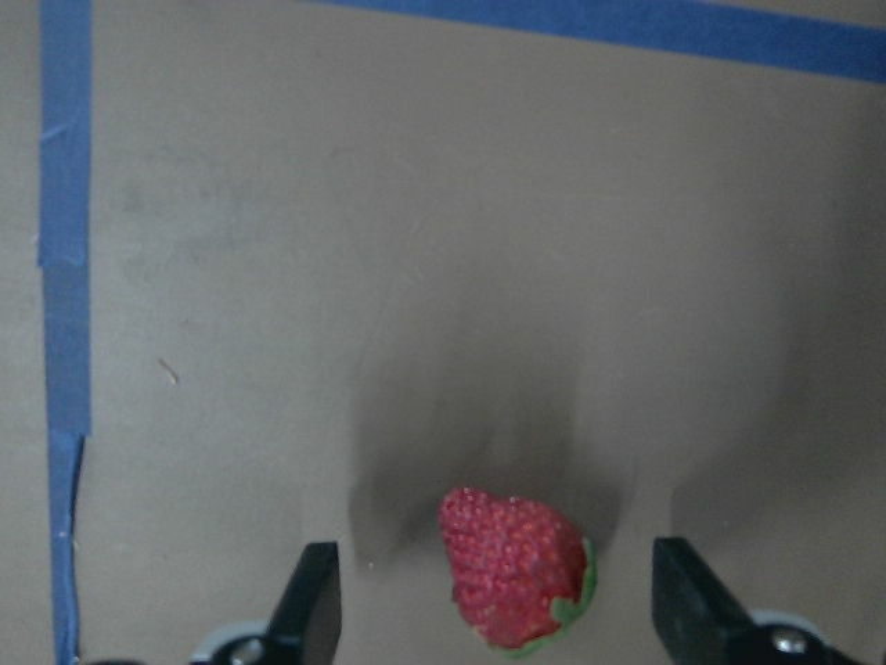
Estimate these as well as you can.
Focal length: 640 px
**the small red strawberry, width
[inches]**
1.5

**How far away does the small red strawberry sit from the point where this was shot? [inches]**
5.2

